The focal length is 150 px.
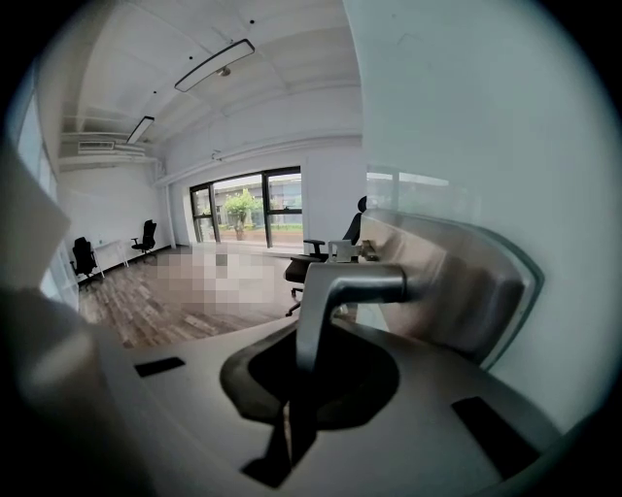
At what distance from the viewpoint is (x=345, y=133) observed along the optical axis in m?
1.78

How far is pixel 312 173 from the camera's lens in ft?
7.90

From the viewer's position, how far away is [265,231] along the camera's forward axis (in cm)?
324.8

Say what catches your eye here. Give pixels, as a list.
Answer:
- door handle [345,290]

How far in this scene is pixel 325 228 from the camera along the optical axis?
2623 millimetres

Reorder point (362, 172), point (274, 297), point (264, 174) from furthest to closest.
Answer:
point (264, 174)
point (362, 172)
point (274, 297)

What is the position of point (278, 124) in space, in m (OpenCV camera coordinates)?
(-0.574, -2.110, 2.151)

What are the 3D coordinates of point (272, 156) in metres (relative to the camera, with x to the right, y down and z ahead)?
(-0.751, -1.708, 2.592)

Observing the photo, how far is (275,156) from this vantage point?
257.3 cm

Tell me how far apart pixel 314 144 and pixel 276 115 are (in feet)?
3.17

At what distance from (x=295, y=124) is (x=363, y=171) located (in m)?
1.41

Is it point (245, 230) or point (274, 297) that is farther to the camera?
point (245, 230)

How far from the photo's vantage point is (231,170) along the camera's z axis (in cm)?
288.9

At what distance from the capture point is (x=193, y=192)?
11.491 ft

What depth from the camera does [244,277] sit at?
2.18 meters

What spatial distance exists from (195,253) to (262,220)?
206.6 cm

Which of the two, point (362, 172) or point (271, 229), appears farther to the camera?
point (271, 229)

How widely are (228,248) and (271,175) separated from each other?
6.905 feet
